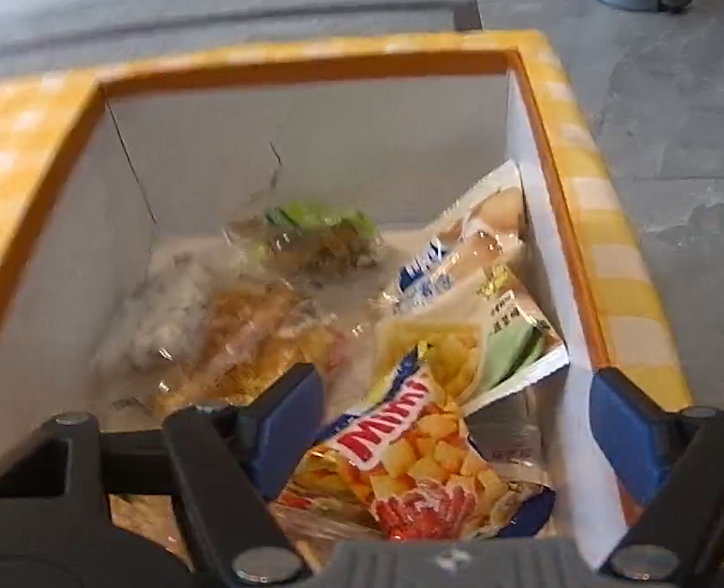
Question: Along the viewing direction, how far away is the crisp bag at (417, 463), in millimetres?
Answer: Approximately 214mm.

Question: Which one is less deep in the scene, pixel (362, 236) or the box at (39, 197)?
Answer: The box at (39, 197).

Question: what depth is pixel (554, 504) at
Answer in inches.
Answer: Approximately 9.2in.

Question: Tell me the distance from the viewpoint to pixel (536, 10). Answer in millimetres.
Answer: Approximately 1296mm.

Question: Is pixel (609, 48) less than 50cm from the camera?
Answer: No.

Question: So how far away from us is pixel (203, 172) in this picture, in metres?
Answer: Approximately 0.335m.

